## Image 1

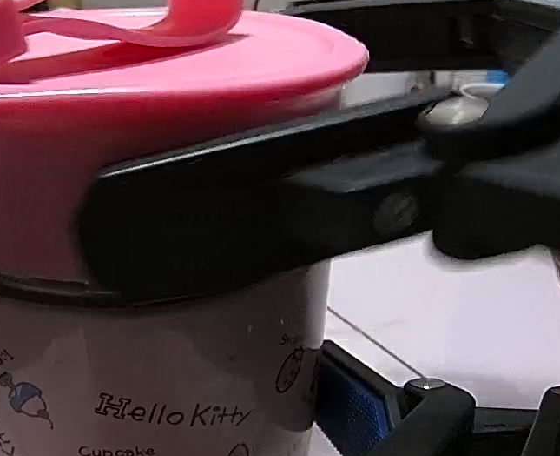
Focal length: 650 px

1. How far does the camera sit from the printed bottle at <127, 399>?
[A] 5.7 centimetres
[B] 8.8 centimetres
B
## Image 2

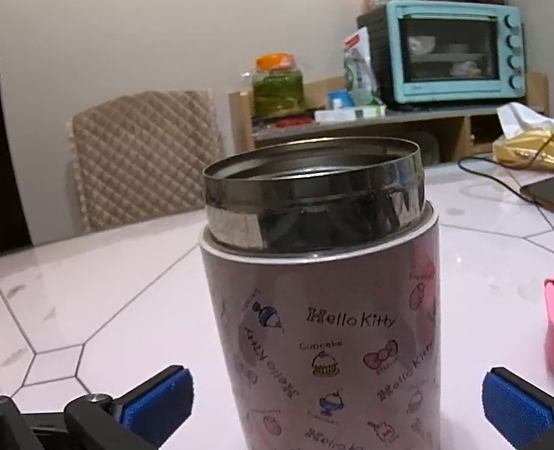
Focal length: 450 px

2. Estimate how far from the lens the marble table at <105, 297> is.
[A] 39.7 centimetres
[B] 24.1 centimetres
A
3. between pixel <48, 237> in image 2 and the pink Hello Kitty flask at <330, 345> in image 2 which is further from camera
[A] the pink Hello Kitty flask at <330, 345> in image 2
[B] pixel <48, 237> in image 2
B
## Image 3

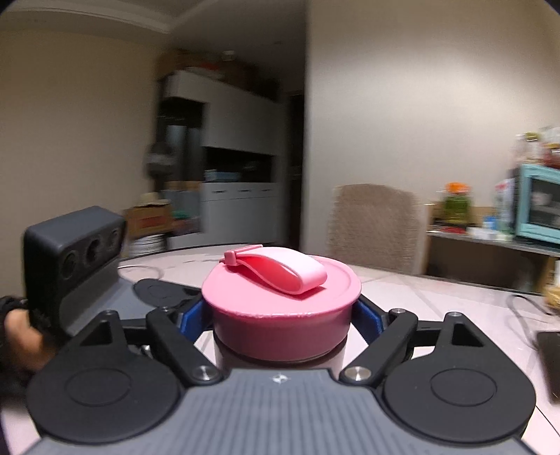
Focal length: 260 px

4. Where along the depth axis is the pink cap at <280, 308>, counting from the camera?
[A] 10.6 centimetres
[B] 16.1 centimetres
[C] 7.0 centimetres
A
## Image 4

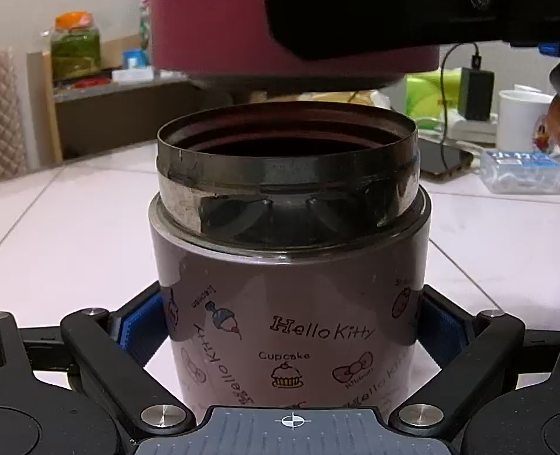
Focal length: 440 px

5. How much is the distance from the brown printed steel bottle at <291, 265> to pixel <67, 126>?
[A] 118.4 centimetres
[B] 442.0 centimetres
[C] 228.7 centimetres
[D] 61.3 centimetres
A
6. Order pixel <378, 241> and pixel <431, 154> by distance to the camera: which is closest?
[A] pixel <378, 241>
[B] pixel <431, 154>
A
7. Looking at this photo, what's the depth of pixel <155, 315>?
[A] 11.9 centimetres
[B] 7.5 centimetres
A
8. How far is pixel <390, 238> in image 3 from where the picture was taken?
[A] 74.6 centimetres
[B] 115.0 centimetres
B
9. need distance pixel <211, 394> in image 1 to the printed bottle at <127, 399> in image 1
1.2 centimetres
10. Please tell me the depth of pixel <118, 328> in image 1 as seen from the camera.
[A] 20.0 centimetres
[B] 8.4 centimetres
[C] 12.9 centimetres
B
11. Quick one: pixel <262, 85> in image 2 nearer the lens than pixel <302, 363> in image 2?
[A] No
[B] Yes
A
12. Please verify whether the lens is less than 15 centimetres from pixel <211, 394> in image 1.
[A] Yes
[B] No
A
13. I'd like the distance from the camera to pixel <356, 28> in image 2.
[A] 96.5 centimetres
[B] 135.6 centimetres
B
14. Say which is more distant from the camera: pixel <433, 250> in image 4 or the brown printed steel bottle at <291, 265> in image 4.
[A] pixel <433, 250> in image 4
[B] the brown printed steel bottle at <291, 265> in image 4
A
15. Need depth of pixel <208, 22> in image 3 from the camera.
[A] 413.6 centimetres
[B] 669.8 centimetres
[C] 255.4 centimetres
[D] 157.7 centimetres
D
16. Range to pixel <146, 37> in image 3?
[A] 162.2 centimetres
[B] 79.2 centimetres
A
